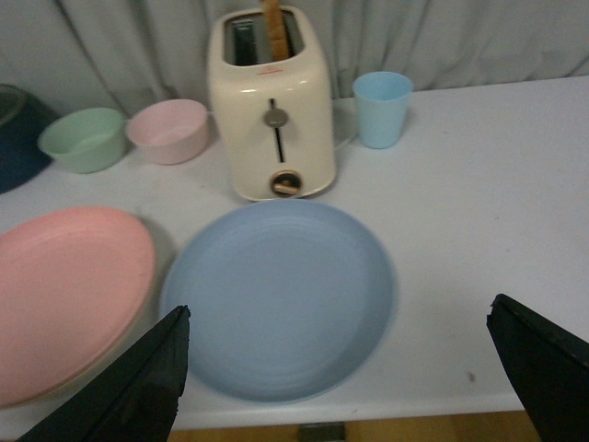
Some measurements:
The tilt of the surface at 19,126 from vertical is 2 degrees.
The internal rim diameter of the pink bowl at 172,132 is 10.7 cm.
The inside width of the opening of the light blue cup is 6.8 cm.
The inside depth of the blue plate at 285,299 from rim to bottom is 2.0 cm.
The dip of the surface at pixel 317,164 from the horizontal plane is 86 degrees.
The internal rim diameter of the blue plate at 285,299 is 21.3 cm.
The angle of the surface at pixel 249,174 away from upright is 2 degrees.
